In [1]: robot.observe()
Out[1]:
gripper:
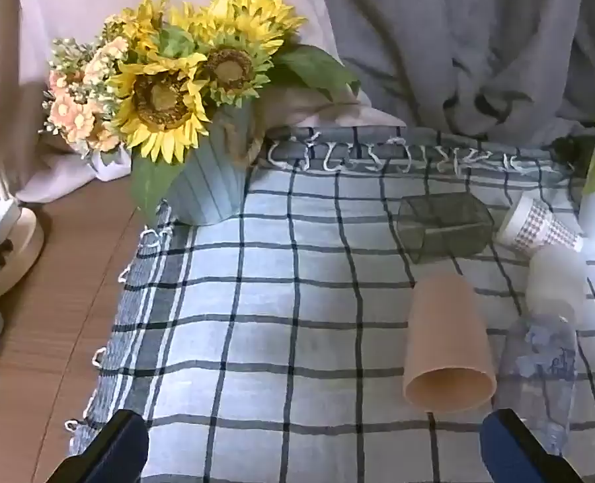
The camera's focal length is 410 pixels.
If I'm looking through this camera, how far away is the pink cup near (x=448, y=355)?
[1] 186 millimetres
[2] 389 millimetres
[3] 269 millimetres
3

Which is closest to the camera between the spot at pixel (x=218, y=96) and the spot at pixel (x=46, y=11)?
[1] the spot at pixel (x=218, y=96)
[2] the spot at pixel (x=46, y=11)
1

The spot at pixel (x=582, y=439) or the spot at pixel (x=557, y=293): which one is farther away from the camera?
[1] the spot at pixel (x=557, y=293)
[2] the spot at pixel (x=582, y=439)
1

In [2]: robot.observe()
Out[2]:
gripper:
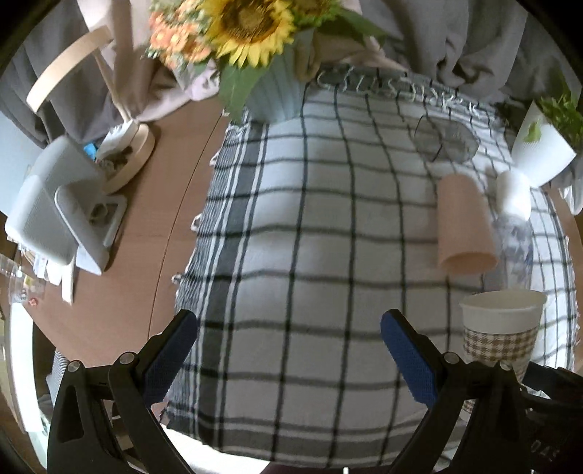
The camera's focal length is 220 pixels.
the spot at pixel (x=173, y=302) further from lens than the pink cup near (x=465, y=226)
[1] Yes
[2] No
1

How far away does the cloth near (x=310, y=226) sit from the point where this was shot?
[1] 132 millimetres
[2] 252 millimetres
2

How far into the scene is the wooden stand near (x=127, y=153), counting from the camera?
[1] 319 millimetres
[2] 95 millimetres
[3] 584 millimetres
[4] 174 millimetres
1

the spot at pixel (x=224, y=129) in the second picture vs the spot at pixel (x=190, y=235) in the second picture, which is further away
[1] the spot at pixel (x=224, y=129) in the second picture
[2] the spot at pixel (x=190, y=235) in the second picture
1

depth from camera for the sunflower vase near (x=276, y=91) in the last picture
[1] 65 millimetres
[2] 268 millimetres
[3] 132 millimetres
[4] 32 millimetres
2

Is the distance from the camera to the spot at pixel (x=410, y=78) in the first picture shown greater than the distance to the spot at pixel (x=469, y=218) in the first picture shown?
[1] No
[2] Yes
2

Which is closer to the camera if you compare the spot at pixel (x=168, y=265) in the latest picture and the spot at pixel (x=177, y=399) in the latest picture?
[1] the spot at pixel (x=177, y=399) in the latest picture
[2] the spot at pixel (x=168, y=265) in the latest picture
1

